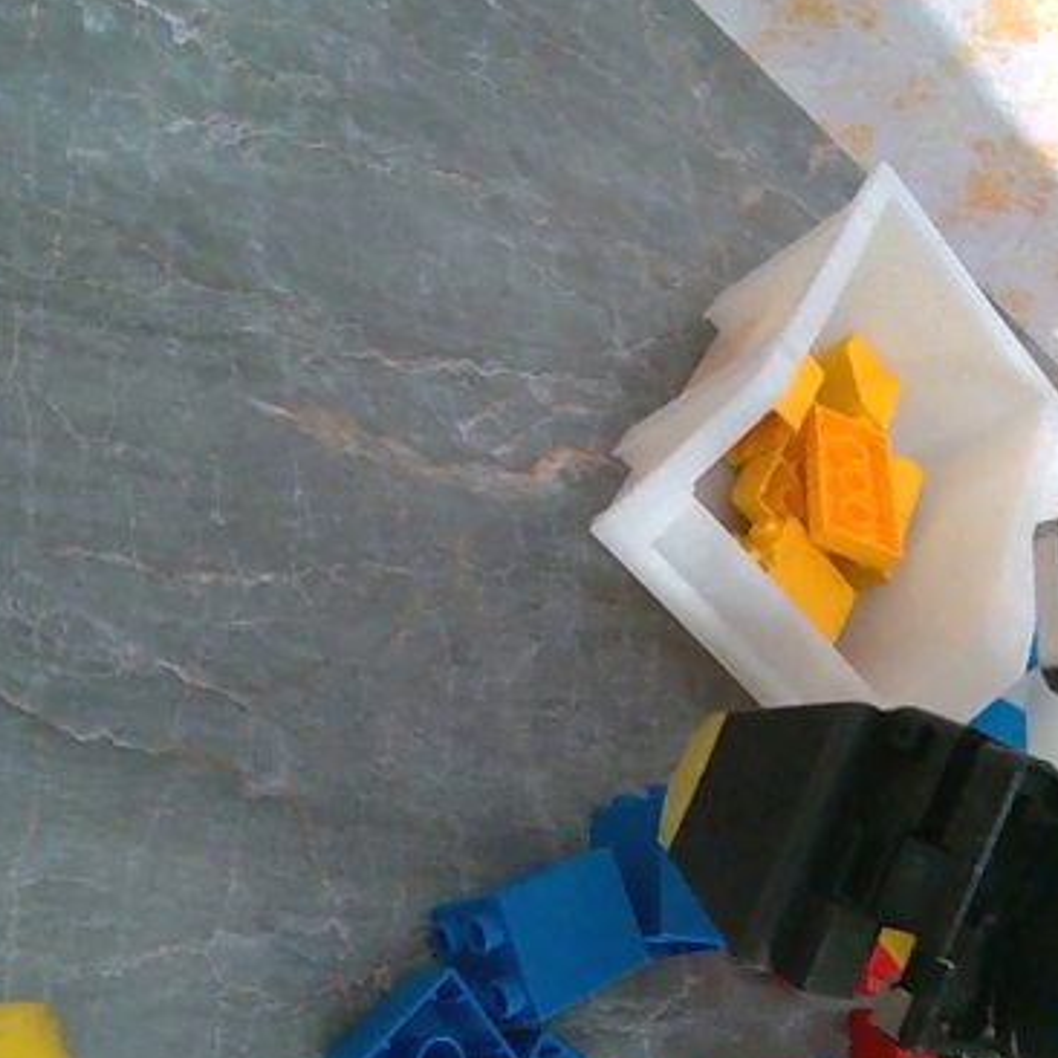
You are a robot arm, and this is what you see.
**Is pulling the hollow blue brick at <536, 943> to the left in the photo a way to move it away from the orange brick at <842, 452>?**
yes

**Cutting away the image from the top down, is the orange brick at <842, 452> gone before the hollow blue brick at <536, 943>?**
yes

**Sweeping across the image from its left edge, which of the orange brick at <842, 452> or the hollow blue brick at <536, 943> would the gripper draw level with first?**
the hollow blue brick

